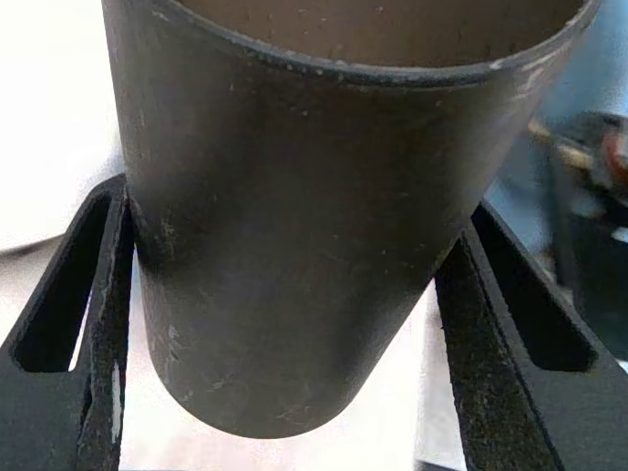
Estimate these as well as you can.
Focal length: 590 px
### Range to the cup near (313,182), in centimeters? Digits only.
8.9

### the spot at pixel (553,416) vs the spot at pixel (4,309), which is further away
spot at pixel (4,309)

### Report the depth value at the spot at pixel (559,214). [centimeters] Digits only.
43.7

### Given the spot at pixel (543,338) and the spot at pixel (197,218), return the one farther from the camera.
spot at pixel (543,338)

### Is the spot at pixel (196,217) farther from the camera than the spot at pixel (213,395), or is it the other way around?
spot at pixel (213,395)

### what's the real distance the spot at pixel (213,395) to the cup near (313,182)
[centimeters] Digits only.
9.1

